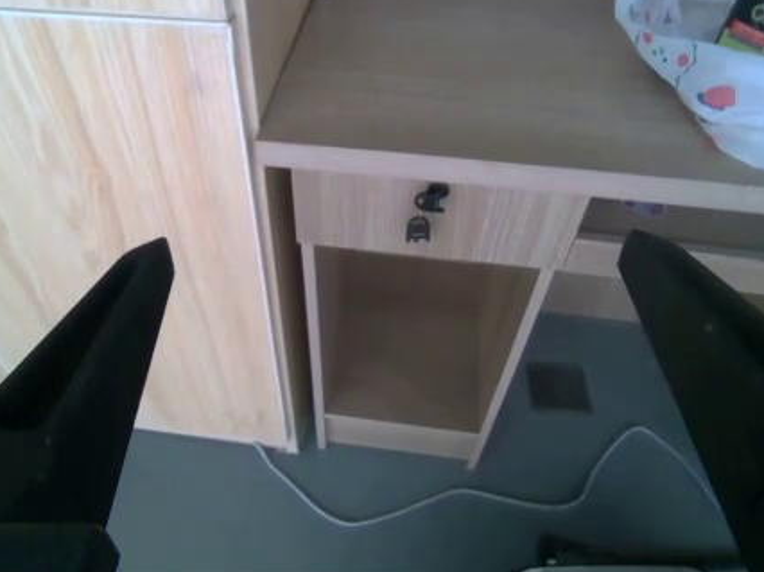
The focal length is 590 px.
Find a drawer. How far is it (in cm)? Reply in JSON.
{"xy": [501, 226], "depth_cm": 60.7}
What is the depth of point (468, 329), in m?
1.140
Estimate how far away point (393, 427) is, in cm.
103.8
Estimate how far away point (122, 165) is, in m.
0.606
